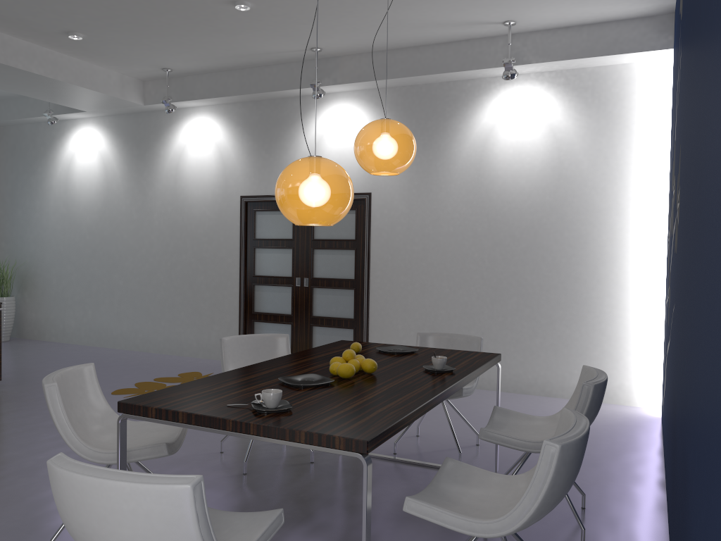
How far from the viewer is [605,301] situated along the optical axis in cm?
593

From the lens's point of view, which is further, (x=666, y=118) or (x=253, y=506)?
(x=666, y=118)

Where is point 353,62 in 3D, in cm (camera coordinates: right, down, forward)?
(-8, -222, 666)

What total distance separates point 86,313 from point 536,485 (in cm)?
809

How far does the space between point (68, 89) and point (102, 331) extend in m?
3.33

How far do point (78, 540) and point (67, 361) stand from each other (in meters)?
6.47

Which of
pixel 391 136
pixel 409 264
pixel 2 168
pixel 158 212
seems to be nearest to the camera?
pixel 391 136

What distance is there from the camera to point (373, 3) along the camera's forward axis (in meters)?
5.26

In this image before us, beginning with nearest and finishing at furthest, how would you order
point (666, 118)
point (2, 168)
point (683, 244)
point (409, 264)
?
point (683, 244)
point (666, 118)
point (409, 264)
point (2, 168)

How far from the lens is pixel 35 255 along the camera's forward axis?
9.25 meters

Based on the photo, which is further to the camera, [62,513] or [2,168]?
[2,168]

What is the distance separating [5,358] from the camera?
7.72 meters

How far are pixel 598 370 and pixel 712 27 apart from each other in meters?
2.09

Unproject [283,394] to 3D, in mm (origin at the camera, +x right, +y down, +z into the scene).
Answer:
(-336, 541, 2717)

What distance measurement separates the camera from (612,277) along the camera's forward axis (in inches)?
232

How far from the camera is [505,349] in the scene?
635 centimetres

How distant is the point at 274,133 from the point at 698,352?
6350 millimetres

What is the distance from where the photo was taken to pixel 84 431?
2999mm

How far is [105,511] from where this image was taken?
1.67 m

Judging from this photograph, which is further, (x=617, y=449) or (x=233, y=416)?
(x=617, y=449)

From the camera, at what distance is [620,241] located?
5868 millimetres

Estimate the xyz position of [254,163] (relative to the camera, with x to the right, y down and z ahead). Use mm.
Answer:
(-1286, -1303, 7579)

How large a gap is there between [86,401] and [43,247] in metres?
6.90
